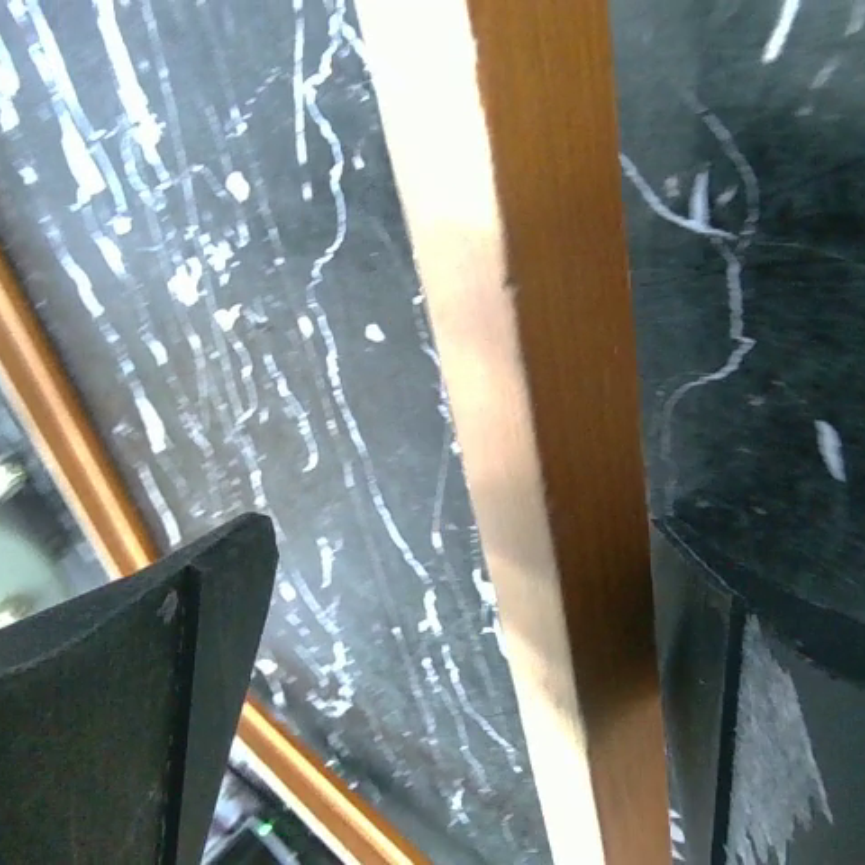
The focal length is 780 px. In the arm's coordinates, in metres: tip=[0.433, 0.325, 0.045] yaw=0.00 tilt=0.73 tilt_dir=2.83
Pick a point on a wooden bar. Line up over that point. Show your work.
Wooden bar: at (489, 67)
Where the gripper would land: (535, 464)
Gap right in the picture ≈ 0.018 m (measured in the arm's xy plane; from this camera angle, the point appears left of the landing spot)
Gap up in the picture ≈ 0.087 m
Picture right, in the arm's axes = (cos(yaw), sin(yaw)) = (cos(0.00), sin(0.00)) = (1.000, 0.000)
Picture up, in the arm's axes = (-sin(yaw), cos(yaw)) = (0.000, 1.000)
Move = gap right · picture right + gap up · picture up = 0.018 · (1.000, 0.000) + 0.087 · (0.000, 1.000) = (0.018, 0.087) m
Goal = tip + move = (0.433, 0.325) + (0.018, 0.087) = (0.451, 0.412) m
Length of the move = √(0.018² + 0.087²) = 0.089 m
Lined up before the move (within 0.02 m)? 0.089 ≥ 0.02, so no
